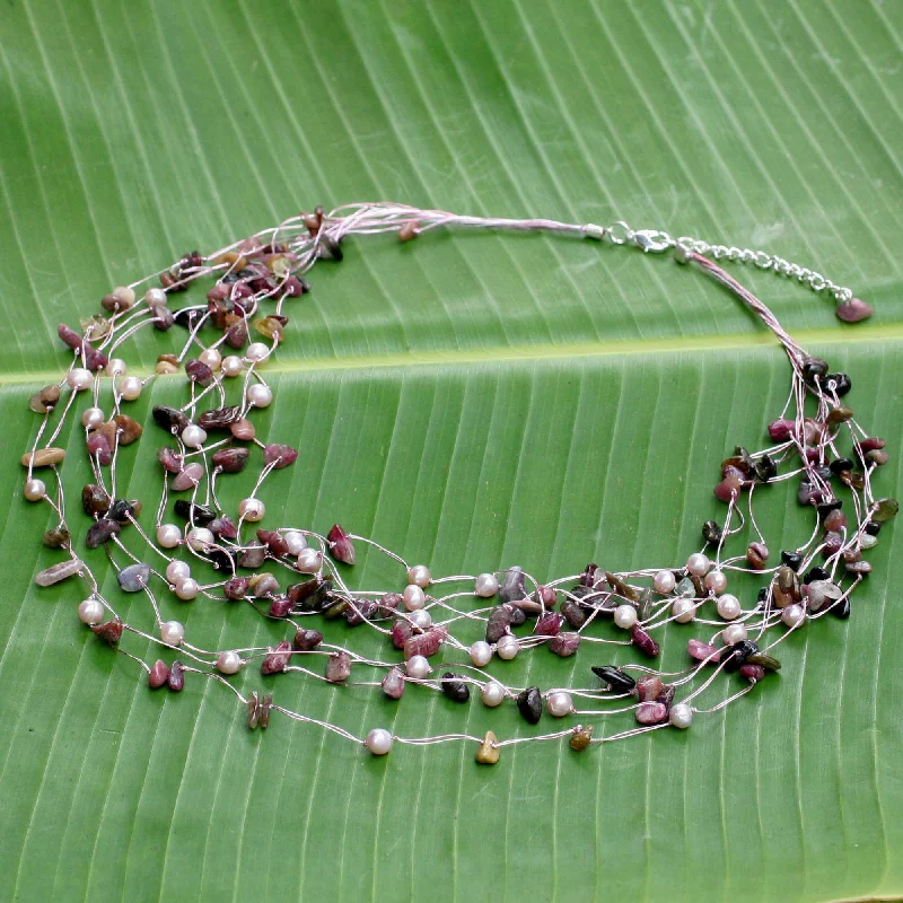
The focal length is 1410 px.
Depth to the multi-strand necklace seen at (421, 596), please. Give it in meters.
0.304 meters

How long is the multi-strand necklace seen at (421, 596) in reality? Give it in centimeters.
18.5 centimeters

